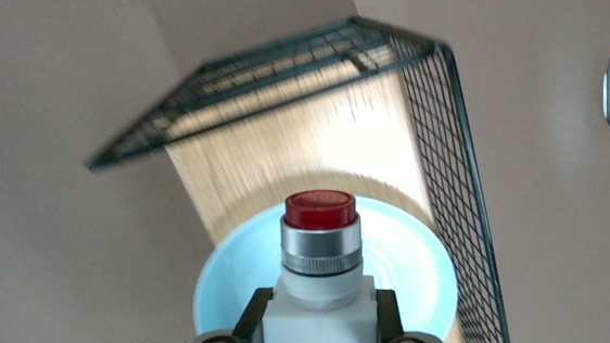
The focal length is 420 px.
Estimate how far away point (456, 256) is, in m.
0.283
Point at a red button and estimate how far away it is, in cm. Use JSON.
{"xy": [317, 210], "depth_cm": 13.0}
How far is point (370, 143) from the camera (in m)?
0.277
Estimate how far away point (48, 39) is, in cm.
37.2
